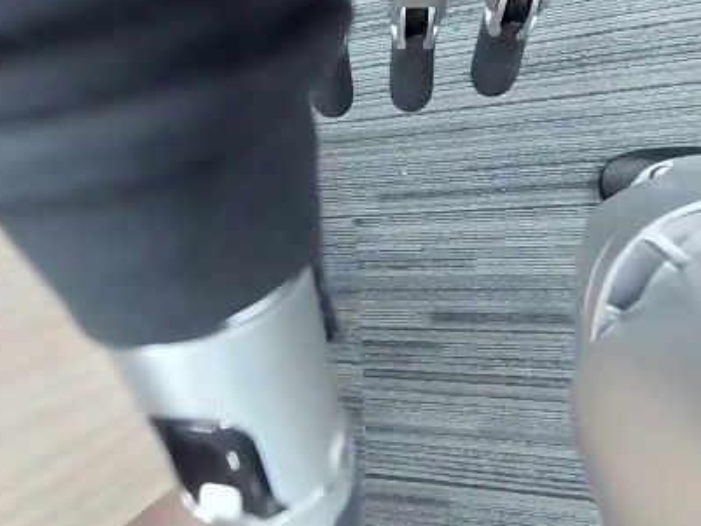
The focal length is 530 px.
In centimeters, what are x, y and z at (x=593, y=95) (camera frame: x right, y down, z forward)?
(25.4, -17.6, 53.9)

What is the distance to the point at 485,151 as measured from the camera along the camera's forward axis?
1.909ft

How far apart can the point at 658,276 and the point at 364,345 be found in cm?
47.6

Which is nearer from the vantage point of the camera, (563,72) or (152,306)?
(152,306)

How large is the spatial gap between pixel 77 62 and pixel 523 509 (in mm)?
675

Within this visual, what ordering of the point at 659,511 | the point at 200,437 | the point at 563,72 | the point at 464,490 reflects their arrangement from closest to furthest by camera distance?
the point at 200,437 → the point at 659,511 → the point at 563,72 → the point at 464,490

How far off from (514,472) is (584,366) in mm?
466

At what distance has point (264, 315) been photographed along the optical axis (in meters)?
0.063

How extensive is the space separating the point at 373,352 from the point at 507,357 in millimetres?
157

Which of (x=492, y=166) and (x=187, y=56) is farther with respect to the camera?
(x=492, y=166)

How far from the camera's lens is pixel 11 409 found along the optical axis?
335mm

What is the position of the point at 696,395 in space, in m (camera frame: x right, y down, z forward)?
(0.088, 0.034, 0.137)

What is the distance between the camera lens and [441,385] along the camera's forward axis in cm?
62.8

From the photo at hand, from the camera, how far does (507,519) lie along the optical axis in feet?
2.027

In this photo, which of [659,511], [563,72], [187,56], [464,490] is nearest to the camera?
[187,56]

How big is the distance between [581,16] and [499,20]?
18.45 inches

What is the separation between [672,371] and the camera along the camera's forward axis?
151 mm

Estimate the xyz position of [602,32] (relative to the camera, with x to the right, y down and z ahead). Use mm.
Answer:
(261, -240, 530)

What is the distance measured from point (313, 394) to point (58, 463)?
1.222 ft

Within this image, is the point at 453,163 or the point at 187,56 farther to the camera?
the point at 453,163

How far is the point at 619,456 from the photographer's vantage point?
6.10 inches

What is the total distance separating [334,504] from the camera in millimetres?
80

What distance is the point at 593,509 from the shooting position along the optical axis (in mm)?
584
